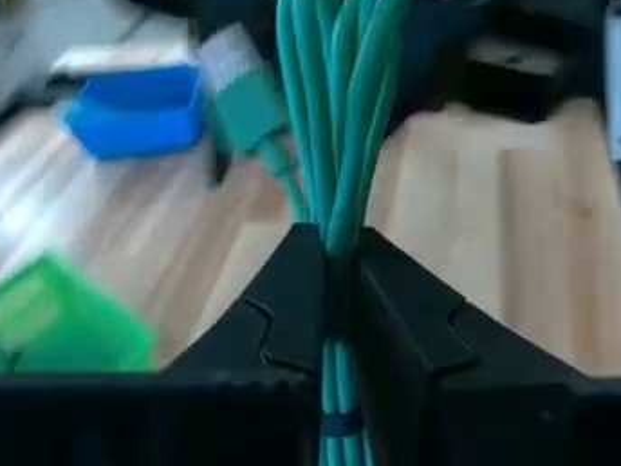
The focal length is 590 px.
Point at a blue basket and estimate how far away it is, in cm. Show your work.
Location: (116, 118)
Edges: (68, 123), (202, 105)
Apparent span = sqrt((202 - 68)^2 + (123 - 105)^2) = 135 px
Physical span ≈ 15.2 cm
Distance = focal length * physical span / apparent span = 590 * 15.2 / 135 = 66.4 cm
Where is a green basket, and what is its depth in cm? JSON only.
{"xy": [44, 326], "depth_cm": 46.3}
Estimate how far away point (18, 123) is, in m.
0.80
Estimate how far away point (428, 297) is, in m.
0.08
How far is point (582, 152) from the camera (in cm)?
53.5
